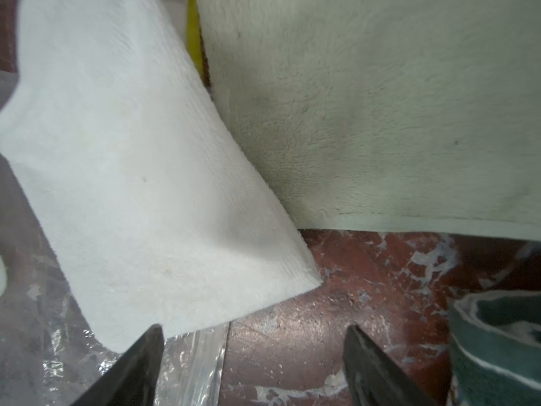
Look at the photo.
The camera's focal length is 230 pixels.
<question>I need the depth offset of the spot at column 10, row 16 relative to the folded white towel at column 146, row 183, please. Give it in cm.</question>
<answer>5.7</answer>
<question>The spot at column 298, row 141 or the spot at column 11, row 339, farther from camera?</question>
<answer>spot at column 11, row 339</answer>
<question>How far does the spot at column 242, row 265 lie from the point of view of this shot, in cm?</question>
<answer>12.9</answer>
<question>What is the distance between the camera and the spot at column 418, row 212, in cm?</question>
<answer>13.2</answer>
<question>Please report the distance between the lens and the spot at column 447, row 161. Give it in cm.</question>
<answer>12.2</answer>
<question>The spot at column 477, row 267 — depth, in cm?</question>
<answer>14.9</answer>
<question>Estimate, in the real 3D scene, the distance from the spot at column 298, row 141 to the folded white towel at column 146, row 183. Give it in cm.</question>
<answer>9.0</answer>
